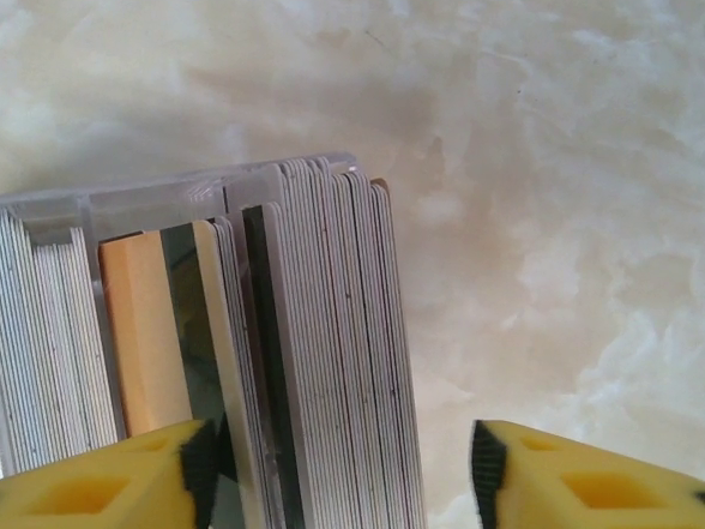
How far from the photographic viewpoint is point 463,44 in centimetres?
18.1

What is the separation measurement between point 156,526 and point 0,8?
173 millimetres

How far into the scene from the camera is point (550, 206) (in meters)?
0.192

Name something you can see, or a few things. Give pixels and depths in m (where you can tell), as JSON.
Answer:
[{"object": "clear rack", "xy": [152, 202]}, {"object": "credit cards", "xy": [145, 334], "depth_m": 0.109}]

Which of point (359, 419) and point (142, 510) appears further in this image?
point (359, 419)

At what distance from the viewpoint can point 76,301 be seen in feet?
0.357

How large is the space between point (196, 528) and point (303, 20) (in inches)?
6.36

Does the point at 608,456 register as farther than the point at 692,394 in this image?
No

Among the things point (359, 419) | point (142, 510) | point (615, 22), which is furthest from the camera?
point (615, 22)

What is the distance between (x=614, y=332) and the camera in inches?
7.90

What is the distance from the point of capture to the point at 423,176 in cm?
18.2

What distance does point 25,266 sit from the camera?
10.5cm

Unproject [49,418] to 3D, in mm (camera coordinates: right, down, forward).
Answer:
(-71, 36, 107)

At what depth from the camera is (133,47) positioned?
6.32 inches

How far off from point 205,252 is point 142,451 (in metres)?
0.043

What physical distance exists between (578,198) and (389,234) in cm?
12.9

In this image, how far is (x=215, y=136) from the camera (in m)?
0.167

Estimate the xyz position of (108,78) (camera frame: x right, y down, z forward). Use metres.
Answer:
(-0.084, -0.064, 0.160)
